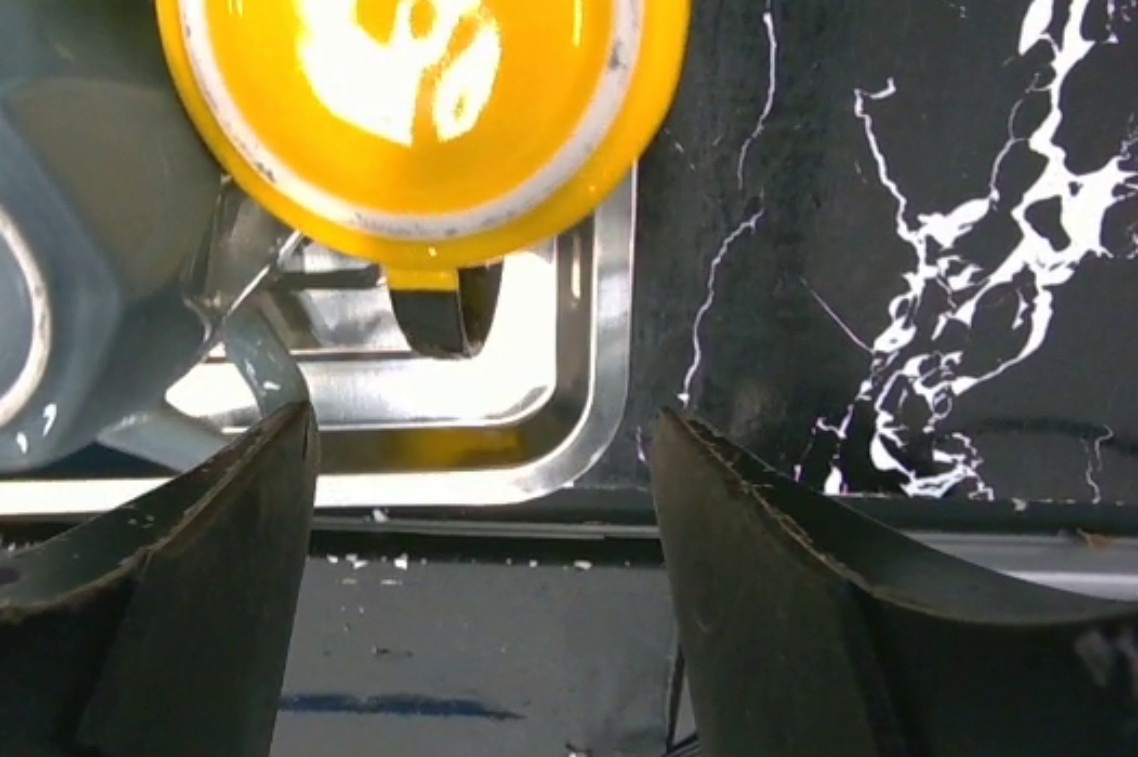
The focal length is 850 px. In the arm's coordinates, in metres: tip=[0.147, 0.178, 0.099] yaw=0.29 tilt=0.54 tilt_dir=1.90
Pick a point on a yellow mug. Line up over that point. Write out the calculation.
Yellow mug: at (422, 16)
Spot straight below the gripper: (496, 281)
Gap right in the picture ~ -0.008 m
Gap up in the picture ~ 0.068 m
Picture right, in the arm's axes = (cos(yaw), sin(yaw)) = (cos(0.29), sin(0.29)) = (0.958, 0.286)
Picture up, in the arm's axes = (-sin(yaw), cos(yaw)) = (-0.286, 0.958)
Move = gap right * picture right + gap up * picture up = -0.008 * (0.958, 0.286) + 0.068 * (-0.286, 0.958) = (-0.027, 0.063) m
Target = tip + move = (0.147, 0.178) + (-0.027, 0.063) = (0.120, 0.241) m
Length of the move = sqrt((-0.027)**2 + 0.063**2) = 0.069 m
Already lined up (within 0.02 m)? 0.069 >= 0.02, so no
